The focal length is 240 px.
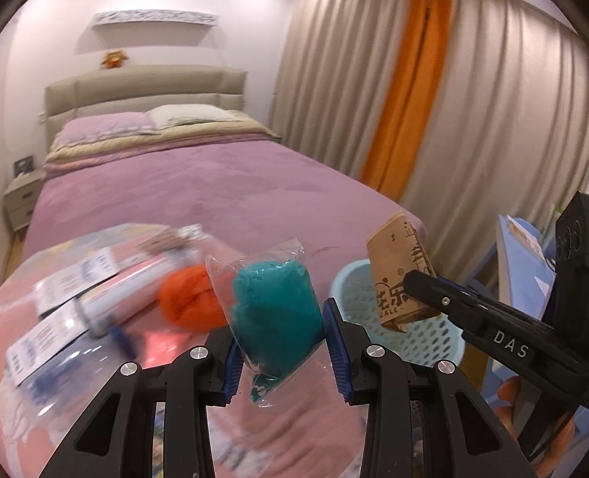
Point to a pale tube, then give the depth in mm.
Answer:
(133, 290), 213 mm

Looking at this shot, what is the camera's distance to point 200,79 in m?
1.643

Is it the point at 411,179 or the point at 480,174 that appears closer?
the point at 480,174

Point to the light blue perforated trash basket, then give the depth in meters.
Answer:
(429, 340), 0.402 meters

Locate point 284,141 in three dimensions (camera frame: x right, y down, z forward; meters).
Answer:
(-0.102, -1.048, 2.421)

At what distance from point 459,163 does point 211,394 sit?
180.6cm

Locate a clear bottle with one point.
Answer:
(59, 364)

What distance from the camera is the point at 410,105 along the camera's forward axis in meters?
1.432

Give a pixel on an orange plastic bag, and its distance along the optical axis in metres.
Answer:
(189,299), 0.227 metres

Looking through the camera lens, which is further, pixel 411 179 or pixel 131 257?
pixel 411 179

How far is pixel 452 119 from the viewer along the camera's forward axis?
1245 mm

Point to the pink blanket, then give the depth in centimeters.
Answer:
[289,430], 17.5 centimeters

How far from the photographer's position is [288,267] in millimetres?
100

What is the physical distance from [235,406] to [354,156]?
78.41 inches

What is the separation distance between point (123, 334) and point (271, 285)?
0.187m

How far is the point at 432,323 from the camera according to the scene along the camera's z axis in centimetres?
41.4

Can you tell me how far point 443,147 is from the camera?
1.366 m

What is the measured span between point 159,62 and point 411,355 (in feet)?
8.124

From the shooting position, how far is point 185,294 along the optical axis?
22.5 centimetres

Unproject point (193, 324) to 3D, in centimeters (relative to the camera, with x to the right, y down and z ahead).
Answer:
(-10.8, 9.0, 22.7)

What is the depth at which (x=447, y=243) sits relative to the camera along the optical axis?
1517 mm

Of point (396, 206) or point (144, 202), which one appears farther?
point (396, 206)
